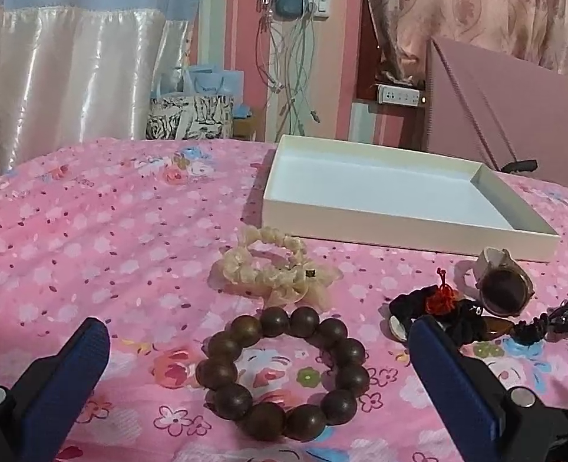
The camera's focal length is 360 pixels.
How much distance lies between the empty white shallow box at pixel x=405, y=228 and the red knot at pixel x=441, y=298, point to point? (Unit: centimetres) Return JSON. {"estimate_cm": 9.4}
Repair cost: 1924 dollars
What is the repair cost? The repair cost is 1924 dollars.
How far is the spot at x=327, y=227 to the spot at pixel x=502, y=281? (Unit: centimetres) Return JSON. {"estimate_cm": 15.9}
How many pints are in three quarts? There are six pints in three quarts.
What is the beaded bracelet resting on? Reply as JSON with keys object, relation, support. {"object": "beaded bracelet", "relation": "on", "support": "floral cloth"}
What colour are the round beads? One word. Brown
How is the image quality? Slightly soft and grainy
